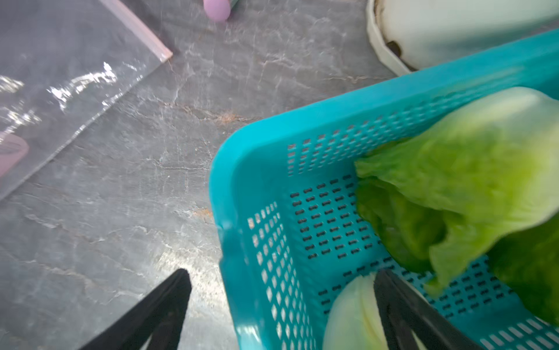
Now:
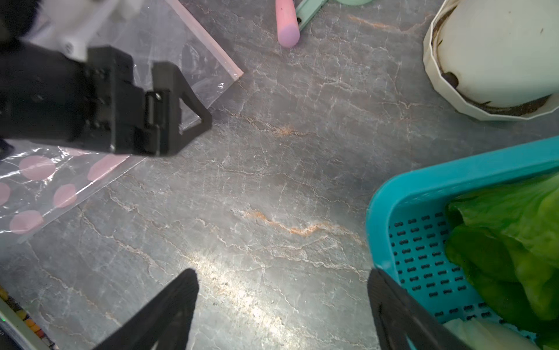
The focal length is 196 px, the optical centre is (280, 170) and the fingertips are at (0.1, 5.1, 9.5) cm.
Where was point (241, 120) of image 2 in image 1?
[177, 109]
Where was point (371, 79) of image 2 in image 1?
[316, 53]
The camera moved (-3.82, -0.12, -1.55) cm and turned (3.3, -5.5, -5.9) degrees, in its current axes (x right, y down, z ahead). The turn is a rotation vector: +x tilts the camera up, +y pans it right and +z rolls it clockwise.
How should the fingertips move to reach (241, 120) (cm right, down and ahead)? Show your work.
In image 1: (177, 109)
Lens distortion: small
With the camera's turn undone = (177, 109) rotated by (-3.3, 5.5, 5.9) degrees = (207, 115)
Disparity in x = 207 − 241 = -34 px
Pixels from centre = 207 − 280 = -73 px
Depth = (focal length × move right − pixels from centre × move ahead) ÷ disparity = (196 × (-3.82) − (-73) × (-1.55)) ÷ (-34) = (-748.72 − 113.15) ÷ (-34) = -861.87 ÷ (-34) = 25.3 cm
Right of the camera ≈ -5.1 cm
Down from the camera ≈ -6.1 cm
From the fingertips = (right, down, depth) − fingertips = (-5.1, -6.1, 25.3) − (0.1, 5.1, 9.5) = (-5.2, -11.2, 15.8) cm
Between the fingers? no
